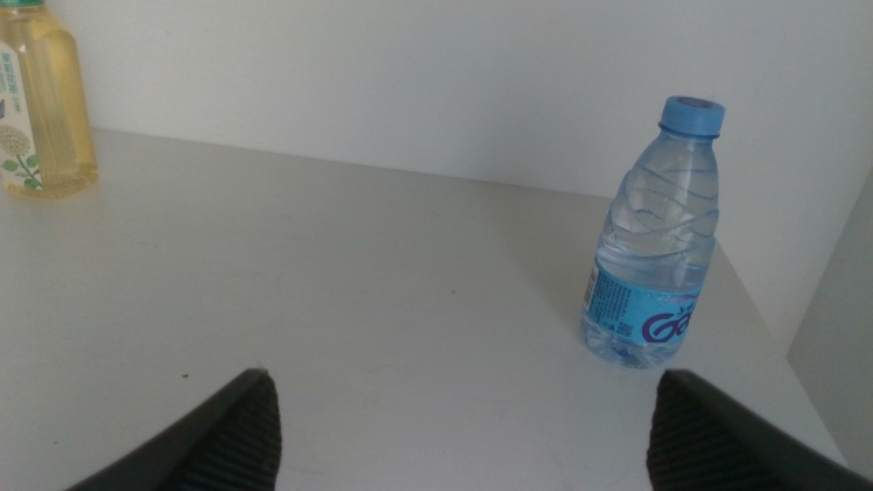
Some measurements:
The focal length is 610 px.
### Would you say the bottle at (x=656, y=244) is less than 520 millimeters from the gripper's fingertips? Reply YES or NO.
YES

